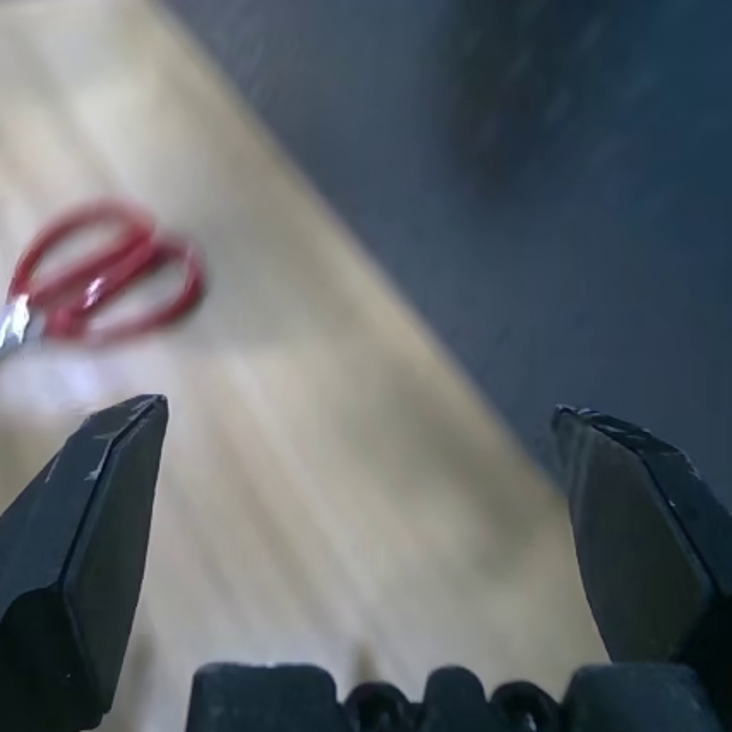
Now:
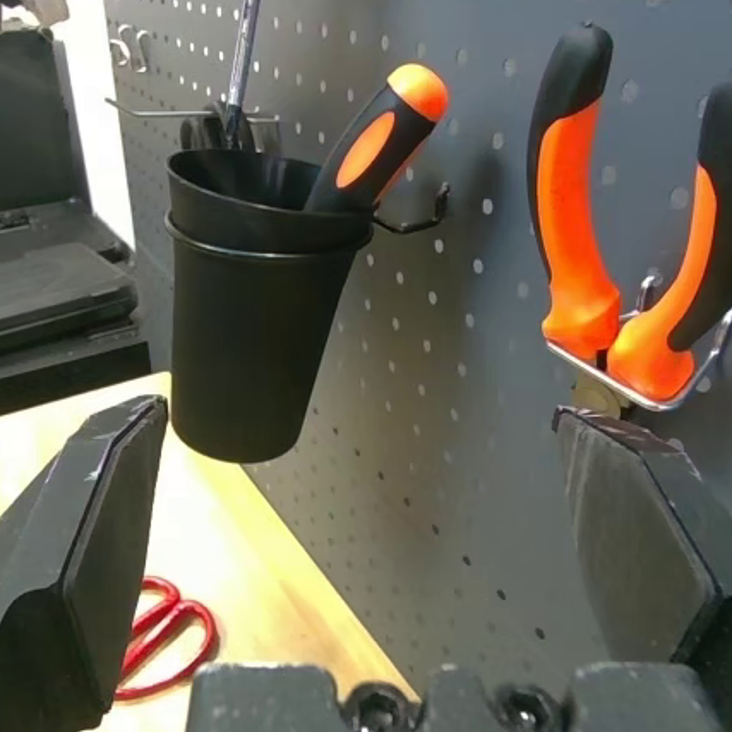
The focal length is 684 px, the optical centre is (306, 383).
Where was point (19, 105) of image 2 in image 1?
out of view
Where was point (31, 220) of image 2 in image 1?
out of view
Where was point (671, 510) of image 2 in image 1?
on the gripper
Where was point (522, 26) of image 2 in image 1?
out of view
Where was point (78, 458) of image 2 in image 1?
on the gripper
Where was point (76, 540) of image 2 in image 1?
on the gripper
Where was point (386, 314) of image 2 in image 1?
out of view
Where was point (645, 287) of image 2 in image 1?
out of view
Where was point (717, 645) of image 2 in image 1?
on the gripper
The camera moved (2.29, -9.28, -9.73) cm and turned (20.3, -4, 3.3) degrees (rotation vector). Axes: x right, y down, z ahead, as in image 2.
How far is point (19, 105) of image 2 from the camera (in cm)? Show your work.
Match in image 1: out of view, so can't triangulate
Depth ≈ 139.2 cm
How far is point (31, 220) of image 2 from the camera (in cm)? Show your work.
Match in image 1: out of view, so can't triangulate
Depth ≈ 142.8 cm
